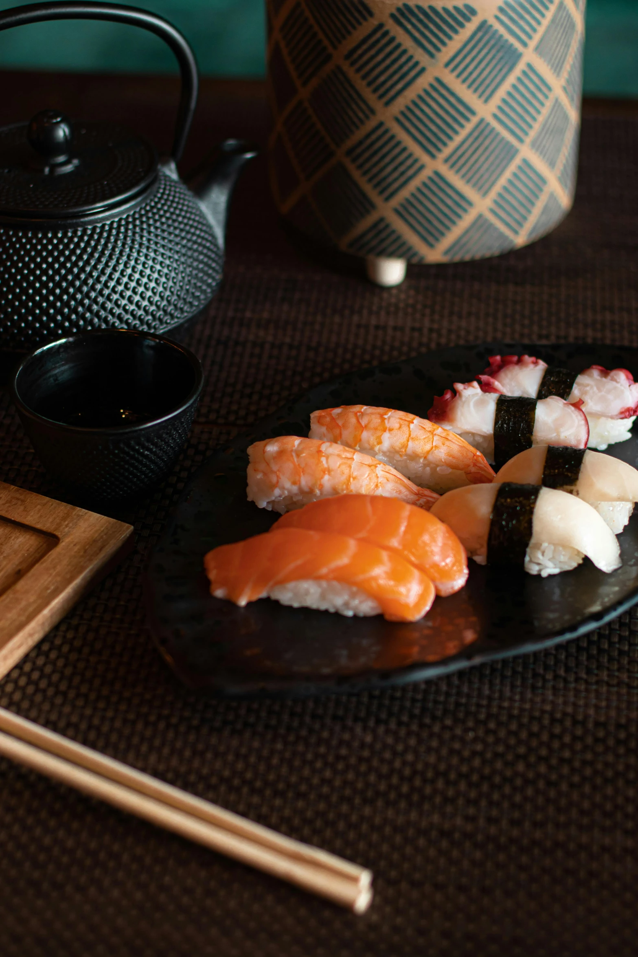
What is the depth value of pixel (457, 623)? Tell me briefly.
I'd estimate 43.1 cm.
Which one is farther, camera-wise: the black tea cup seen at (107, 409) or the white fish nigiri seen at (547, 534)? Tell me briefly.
It would be the black tea cup.
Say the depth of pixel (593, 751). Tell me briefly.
Looks like 42.0 cm.
